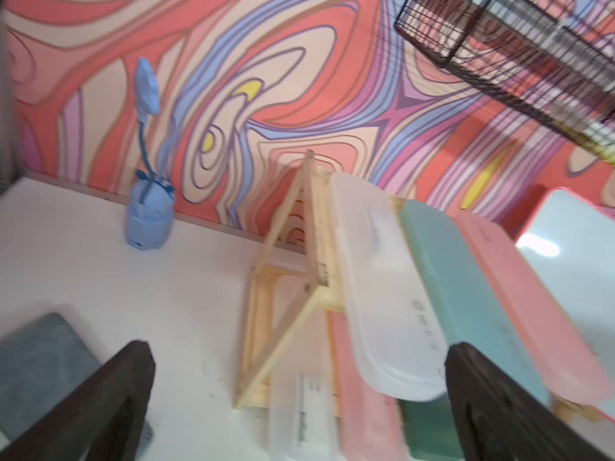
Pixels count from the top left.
Q: Splitting the image down the middle, would the left piece hold more or less of the pink case at (574, 376) than the right piece?
A: Less.
Q: If this photo were flipped top-to-bottom, on which side would the pink case at (574, 376) appear, right or left?
A: Right.
